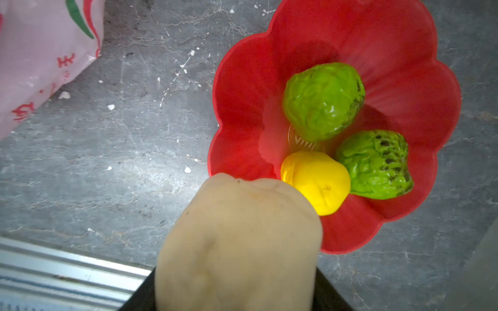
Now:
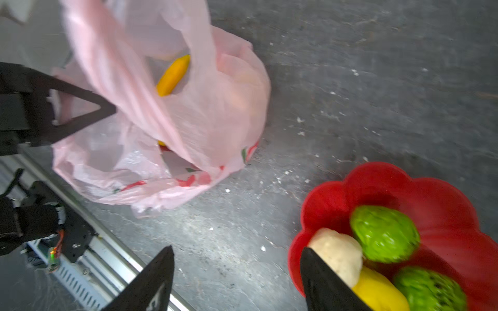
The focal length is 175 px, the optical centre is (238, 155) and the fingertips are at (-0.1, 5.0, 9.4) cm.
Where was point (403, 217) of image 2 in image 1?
[343, 67]
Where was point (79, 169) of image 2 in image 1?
out of view
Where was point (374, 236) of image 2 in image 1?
[309, 111]
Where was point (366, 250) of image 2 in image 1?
[302, 134]
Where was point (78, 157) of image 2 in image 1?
out of view
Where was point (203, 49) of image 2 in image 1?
out of view
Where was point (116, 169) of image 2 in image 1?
out of view
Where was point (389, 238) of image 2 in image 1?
[328, 105]
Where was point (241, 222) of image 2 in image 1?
[148, 146]
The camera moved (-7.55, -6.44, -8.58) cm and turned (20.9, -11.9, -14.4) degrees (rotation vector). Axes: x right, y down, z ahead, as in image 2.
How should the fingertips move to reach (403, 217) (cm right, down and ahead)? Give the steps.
In image 1: (343, 67)
Lens distortion: small, but non-square pixels can throw off triangulation
Estimated depth ≈ 22.4 cm
Right of the camera ≈ 21.2 cm
Down from the camera ≈ 7.5 cm
From the fingertips = (right, down, depth) − fingertips = (21.2, 7.5, 22.4) − (-0.1, 5.0, 9.4) = (21.3, 2.5, 13.0) cm
Between the fingers? no
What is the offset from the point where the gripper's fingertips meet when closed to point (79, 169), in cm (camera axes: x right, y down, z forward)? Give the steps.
In image 1: out of view, so can't triangulate
Estimated depth ≈ 23.9 cm
Right of the camera = (x − centre x) × depth ÷ focal length = (79 − 238) × 23.9 ÷ 175 = -21.7 cm
Down from the camera = (y − centre y) × depth ÷ focal length = (169 − 155) × 23.9 ÷ 175 = 1.9 cm
From the fingertips = (right, down, depth) − fingertips = (-21.7, 1.9, 23.9) − (-0.1, 5.0, 9.4) = (-21.6, -3.1, 14.5) cm
Between the fingers? no
